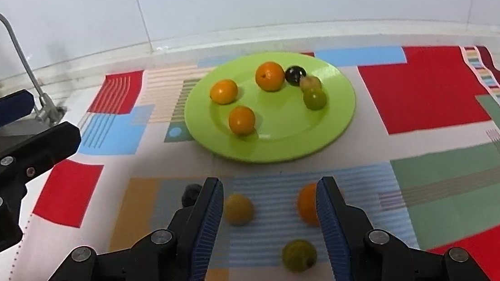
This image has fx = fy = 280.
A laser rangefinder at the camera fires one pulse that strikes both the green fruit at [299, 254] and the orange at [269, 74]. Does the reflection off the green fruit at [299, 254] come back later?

No.

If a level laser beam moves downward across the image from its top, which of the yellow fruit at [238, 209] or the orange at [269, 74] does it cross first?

The orange.

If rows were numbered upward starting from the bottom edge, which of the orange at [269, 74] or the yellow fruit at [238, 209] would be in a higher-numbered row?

The orange.

